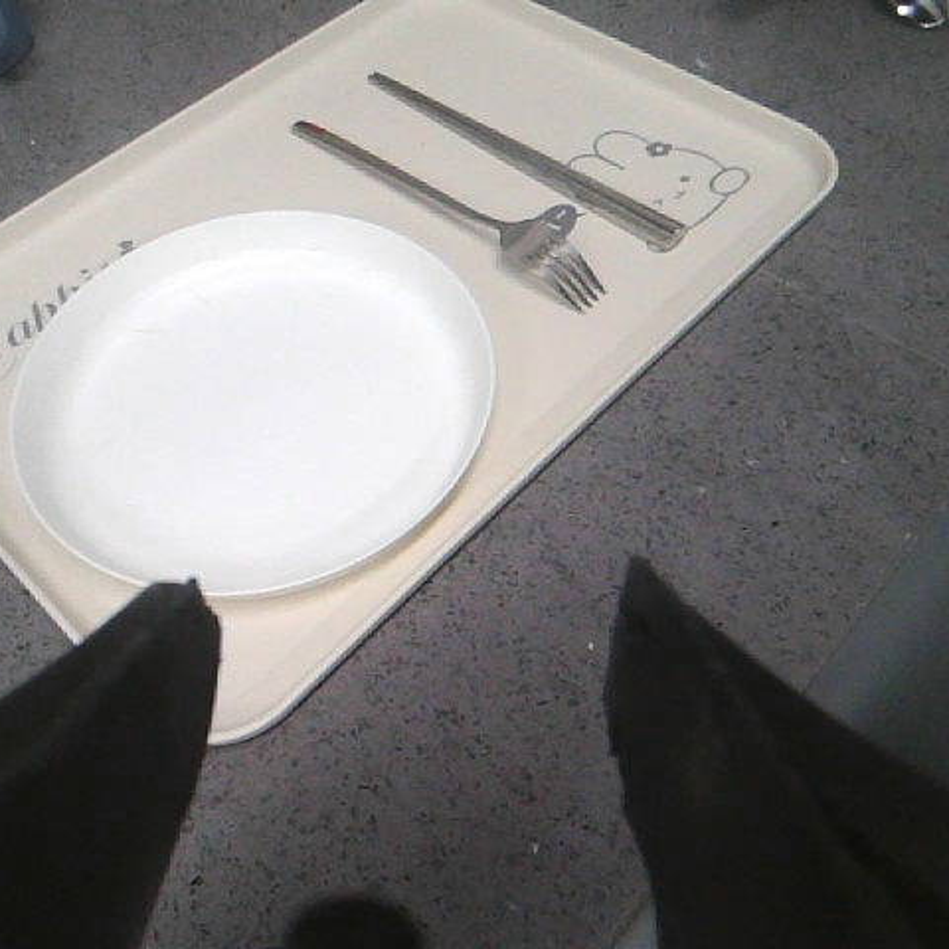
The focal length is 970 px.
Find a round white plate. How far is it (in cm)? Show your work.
Position in the image: (259, 396)
Edges: (14, 403), (489, 403)
Size in pixels = 489 - 14 = 475 px
True size ≈ 18.1 cm
Depth = focal length * true size / size in pixels = 970 * 18.1 / 475 = 37.0 cm
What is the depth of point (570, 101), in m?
0.485
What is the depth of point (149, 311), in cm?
41.2
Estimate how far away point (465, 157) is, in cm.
46.6
